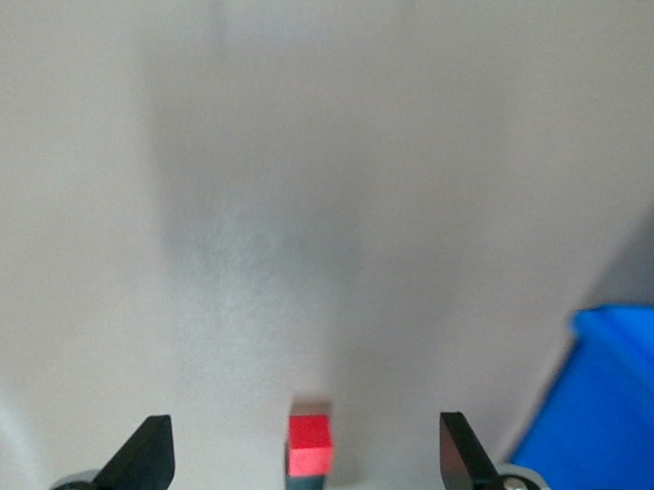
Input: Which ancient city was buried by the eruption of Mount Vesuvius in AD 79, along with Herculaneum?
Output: Pompeii
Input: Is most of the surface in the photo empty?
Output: Yes, most of the surface has nothing on it.
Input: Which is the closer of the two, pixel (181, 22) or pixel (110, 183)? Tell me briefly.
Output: Pixel (181, 22), I think.
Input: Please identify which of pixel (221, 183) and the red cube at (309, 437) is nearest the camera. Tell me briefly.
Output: Pretty sure it's pixel (221, 183).
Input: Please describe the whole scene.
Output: A camera on a gripper looks down at a plain, pale grey surface with soft shadows and reflections. Two dark gripper fingers reach in from the bottom edge, with a small block between them. Part of a larger, smooth-sided object shows at the lower right.
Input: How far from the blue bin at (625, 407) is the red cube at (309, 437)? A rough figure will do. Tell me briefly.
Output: About 0.25 m apart.
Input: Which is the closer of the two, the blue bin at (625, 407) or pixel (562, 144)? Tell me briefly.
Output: Pixel (562, 144) is nearer the lens.
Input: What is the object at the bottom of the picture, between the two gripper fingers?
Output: It is a small block with a bright top and a darker part below it.
